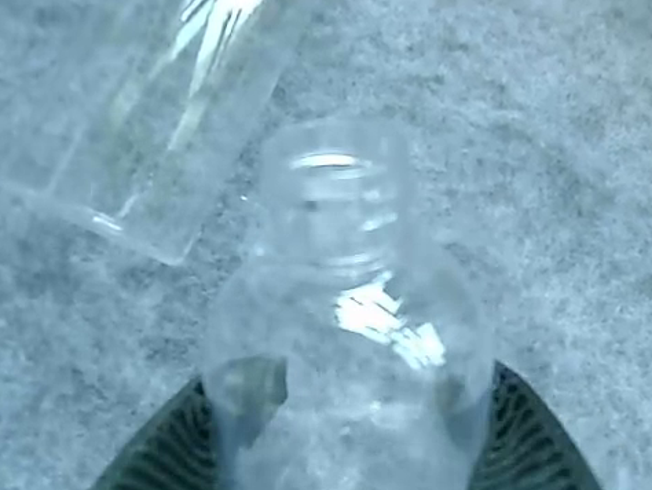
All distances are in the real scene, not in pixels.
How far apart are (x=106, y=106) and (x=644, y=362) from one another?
0.153 m

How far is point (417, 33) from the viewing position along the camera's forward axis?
0.551 feet

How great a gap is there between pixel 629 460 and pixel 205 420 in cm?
10.5

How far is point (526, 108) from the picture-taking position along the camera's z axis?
0.163 meters

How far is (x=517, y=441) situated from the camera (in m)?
0.097

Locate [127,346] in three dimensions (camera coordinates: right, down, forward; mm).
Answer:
(-48, 25, 156)

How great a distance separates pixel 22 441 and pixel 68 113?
3.19 inches

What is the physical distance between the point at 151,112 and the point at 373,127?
2.26 inches

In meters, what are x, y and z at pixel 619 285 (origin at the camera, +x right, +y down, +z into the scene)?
(0.076, 0.011, 0.155)

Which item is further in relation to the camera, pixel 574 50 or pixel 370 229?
pixel 574 50

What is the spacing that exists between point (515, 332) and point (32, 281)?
0.120 m

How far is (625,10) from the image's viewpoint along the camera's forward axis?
0.167 meters

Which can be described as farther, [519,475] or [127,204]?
[127,204]

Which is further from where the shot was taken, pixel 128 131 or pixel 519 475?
pixel 128 131

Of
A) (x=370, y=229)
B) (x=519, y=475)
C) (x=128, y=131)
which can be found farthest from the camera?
(x=128, y=131)

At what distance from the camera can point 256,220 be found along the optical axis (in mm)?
156

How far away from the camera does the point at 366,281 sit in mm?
140

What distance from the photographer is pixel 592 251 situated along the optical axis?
0.514 feet

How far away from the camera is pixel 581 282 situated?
15.5 cm

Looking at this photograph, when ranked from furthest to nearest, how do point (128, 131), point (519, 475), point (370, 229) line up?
point (128, 131) > point (370, 229) > point (519, 475)

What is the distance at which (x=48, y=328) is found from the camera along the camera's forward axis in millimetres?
157

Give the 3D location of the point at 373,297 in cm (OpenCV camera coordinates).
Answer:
(1.1, 1.2, 13.9)

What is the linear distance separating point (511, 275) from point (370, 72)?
0.216 ft
